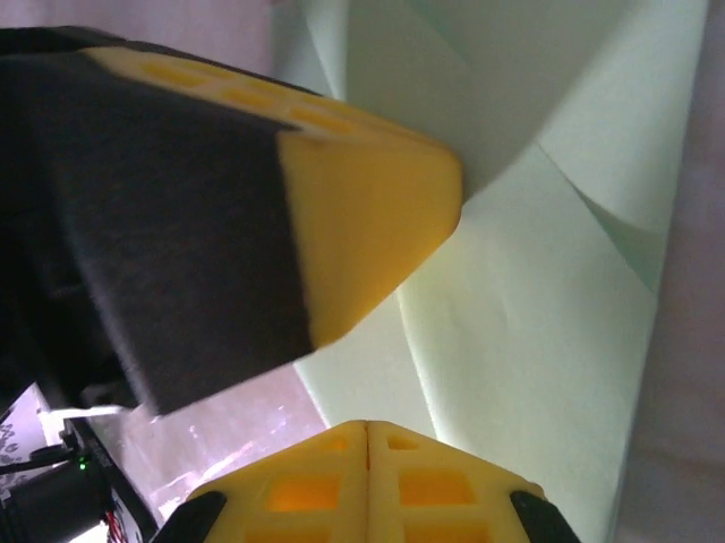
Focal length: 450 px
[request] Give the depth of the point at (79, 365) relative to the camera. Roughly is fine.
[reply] 8cm
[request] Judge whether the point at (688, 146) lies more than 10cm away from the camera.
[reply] no
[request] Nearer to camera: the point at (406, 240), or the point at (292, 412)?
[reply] the point at (406, 240)
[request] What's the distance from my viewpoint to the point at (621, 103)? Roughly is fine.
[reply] 7cm
